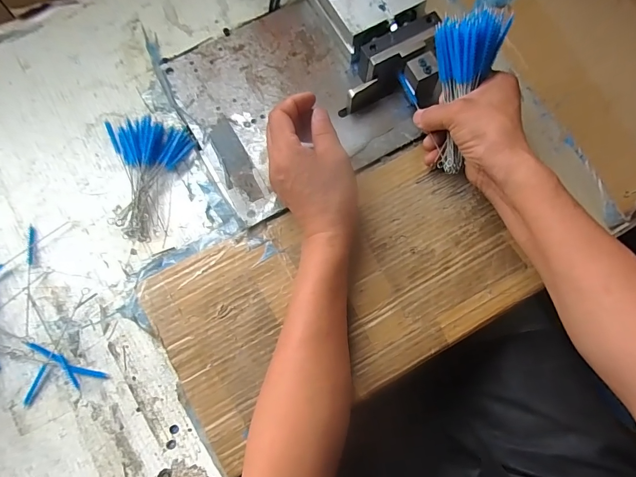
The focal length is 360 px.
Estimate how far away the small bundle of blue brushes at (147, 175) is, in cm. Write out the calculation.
Endpoints: (145, 116), (145, 241)
Actual size ≈ 13.5 cm
Size in pixels = 241 - 116 = 125 px
Distance from the camera = focal length * actual size / size in pixels = 360 * 13.5 / 125 = 38.9 cm
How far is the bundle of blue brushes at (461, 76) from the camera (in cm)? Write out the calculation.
Endpoints: (498, 9), (443, 171)
Actual size ≈ 17.1 cm
Size in pixels = sqrt((498 - 443)^2 + (171 - 9)^2) = 171 px
Distance from the camera = focal length * actual size / size in pixels = 360 * 17.1 / 171 = 36.0 cm
